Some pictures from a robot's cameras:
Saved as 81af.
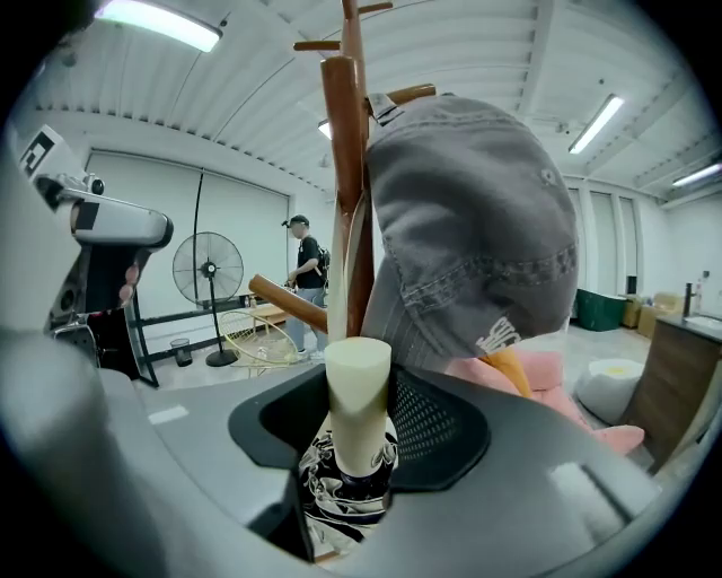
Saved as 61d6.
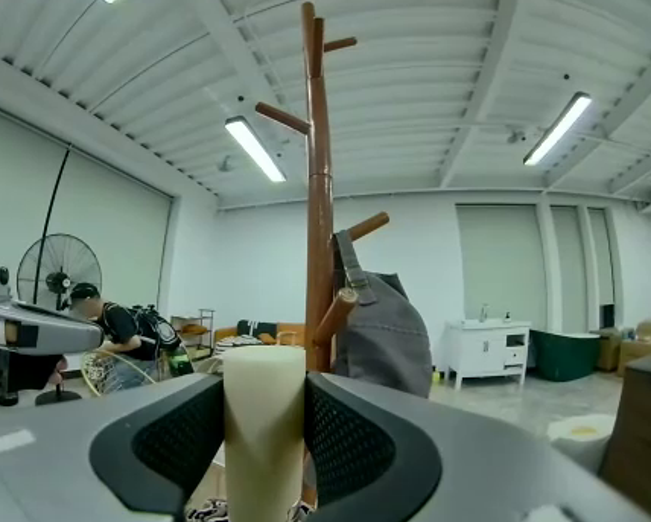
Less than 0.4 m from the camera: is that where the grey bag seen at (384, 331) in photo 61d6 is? yep
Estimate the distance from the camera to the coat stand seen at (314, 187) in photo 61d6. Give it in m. 0.291
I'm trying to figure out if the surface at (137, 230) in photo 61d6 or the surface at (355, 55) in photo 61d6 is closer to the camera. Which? surface at (355, 55) in photo 61d6
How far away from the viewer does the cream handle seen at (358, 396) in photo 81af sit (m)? 0.084
